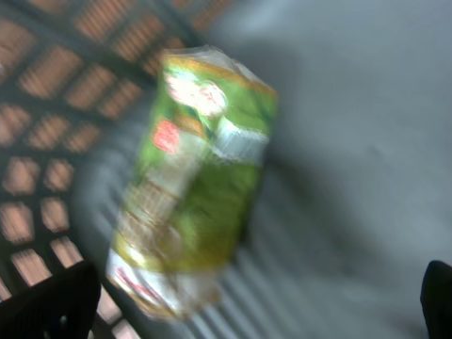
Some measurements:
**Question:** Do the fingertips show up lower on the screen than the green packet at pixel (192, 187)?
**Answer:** Yes.

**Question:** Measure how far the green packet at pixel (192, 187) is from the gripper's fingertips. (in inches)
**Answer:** 2.7 in.

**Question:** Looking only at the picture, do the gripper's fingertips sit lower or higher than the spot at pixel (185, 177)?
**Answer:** Lower.

